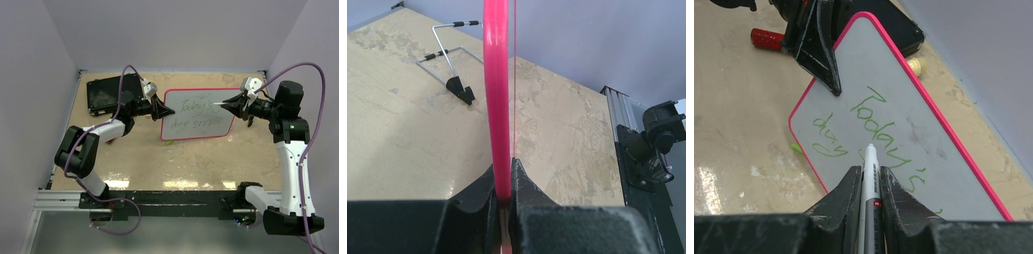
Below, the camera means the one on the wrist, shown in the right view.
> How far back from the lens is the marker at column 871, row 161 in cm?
about 15.3 cm
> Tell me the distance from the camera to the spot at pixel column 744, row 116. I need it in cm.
about 54.1 cm
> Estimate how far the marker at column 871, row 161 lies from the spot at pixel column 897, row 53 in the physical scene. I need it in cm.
about 17.2 cm
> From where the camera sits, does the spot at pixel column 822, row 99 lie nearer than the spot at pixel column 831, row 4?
no
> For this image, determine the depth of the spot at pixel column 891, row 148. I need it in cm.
about 32.6 cm
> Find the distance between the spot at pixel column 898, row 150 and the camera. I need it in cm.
about 32.1 cm
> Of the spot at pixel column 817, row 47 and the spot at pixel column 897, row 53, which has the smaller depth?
the spot at pixel column 897, row 53
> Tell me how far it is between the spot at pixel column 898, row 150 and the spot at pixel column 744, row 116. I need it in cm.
about 36.9 cm
